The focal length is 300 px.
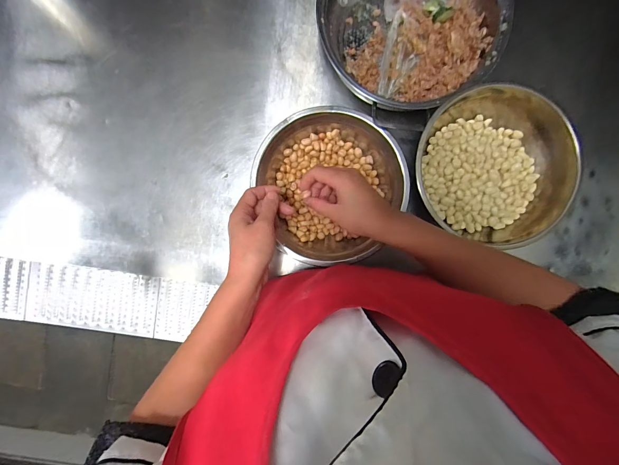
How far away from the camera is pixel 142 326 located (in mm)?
1333

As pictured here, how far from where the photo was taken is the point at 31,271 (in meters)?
1.301

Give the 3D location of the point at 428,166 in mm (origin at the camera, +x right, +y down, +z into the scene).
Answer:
(189, -104, 475)

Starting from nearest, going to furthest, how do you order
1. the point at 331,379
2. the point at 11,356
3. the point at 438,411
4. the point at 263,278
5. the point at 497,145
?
the point at 438,411 < the point at 331,379 < the point at 263,278 < the point at 497,145 < the point at 11,356

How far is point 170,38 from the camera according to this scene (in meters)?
0.504

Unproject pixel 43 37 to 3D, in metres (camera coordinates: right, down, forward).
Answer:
(-0.450, -0.330, 0.506)

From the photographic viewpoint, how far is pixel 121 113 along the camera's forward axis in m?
0.506

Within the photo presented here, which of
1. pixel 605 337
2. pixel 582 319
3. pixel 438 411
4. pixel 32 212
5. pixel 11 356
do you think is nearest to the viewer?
pixel 438 411

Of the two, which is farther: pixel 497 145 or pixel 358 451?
pixel 497 145

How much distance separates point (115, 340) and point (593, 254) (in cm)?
166.4

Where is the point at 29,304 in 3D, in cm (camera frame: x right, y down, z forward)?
(-122.6, 31.6, 131.3)

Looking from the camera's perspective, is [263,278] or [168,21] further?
[168,21]

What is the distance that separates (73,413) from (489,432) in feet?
5.959

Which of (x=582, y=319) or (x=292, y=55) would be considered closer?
(x=582, y=319)

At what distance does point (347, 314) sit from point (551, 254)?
0.497 m

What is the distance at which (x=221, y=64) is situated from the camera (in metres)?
0.509

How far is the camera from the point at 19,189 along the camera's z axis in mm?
527

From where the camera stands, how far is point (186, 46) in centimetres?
50.5

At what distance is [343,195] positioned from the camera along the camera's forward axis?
368 mm

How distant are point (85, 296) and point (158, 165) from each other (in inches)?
45.49

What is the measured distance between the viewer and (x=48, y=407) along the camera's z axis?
4.439ft

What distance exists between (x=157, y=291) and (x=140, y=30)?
3.534 ft

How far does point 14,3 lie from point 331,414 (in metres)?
0.782
